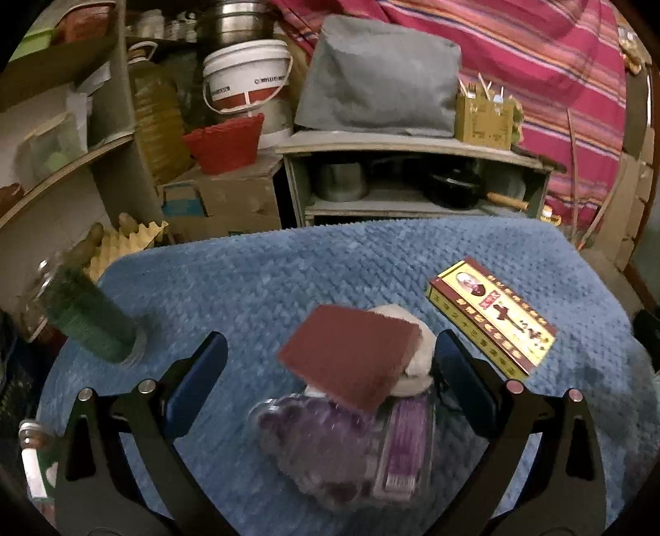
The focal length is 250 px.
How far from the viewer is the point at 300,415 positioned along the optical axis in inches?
5.84

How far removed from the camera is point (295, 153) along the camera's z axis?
1.998 feet

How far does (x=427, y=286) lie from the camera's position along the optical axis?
21.7 centimetres

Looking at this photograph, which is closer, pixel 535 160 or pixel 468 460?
pixel 468 460

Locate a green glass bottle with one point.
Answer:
(82, 321)

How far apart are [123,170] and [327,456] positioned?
2.506 ft

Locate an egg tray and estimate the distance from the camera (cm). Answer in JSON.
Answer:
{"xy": [123, 243], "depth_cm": 52.0}

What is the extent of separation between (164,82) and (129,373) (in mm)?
829

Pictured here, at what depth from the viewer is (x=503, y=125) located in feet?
1.620

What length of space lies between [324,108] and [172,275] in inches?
26.40

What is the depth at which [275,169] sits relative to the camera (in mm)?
579

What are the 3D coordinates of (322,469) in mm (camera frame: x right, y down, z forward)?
(-4, 128, 119)

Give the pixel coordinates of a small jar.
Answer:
[33, 462]

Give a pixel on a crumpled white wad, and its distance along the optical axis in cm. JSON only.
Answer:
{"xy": [417, 358], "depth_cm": 14.5}

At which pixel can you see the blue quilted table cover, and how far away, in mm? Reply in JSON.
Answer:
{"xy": [288, 280], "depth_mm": 249}

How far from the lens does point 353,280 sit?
24.2cm

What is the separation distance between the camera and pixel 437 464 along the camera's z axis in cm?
11.2

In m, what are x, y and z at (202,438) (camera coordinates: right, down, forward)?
(-0.092, 0.127, 0.134)

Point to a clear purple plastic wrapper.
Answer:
(330, 445)

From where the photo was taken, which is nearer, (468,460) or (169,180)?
(468,460)

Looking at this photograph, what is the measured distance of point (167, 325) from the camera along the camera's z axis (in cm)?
21.6

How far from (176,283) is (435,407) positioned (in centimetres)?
28.5

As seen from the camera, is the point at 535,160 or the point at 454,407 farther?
the point at 535,160
